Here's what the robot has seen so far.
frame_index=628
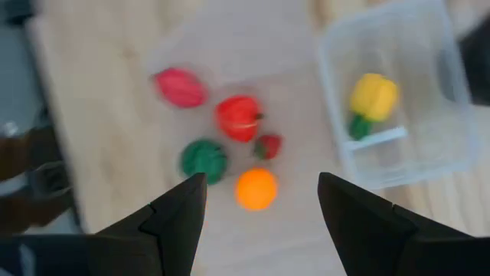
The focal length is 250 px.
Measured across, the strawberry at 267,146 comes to 0.034 metres.
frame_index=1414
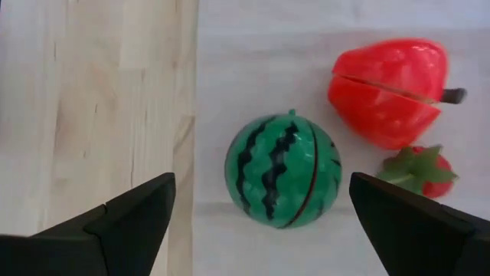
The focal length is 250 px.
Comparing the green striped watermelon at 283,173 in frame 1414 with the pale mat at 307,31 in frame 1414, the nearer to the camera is the green striped watermelon.
